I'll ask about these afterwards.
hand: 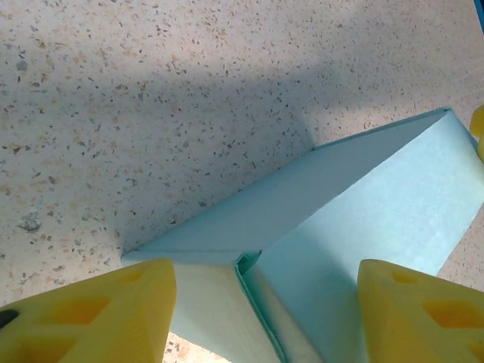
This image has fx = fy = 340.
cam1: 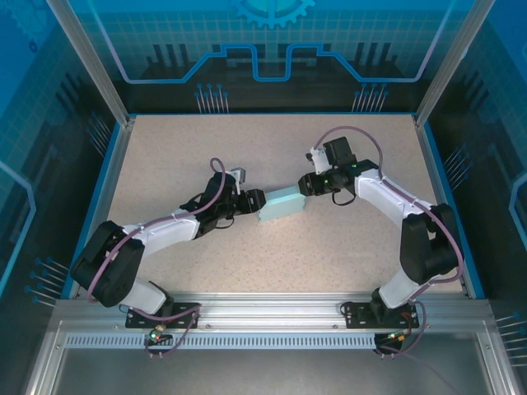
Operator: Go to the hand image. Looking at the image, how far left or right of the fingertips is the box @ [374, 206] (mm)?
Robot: About 37 millimeters to the right.
